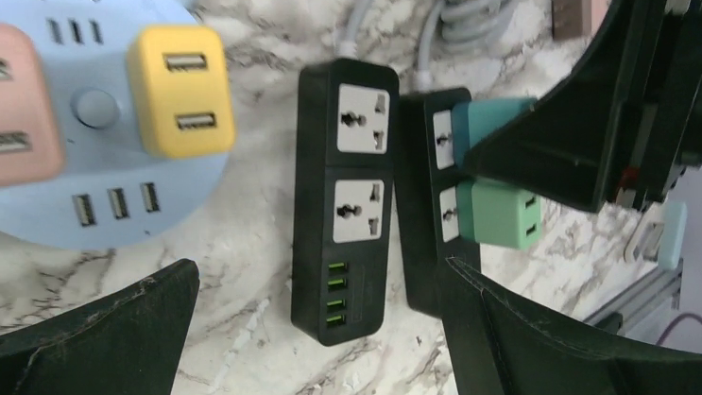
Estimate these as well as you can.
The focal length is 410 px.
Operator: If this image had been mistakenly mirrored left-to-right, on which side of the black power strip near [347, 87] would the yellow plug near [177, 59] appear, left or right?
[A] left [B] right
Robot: B
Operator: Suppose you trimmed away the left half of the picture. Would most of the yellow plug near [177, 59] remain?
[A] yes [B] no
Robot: B
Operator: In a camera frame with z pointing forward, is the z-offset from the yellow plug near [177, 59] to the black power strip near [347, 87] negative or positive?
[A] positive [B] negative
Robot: A
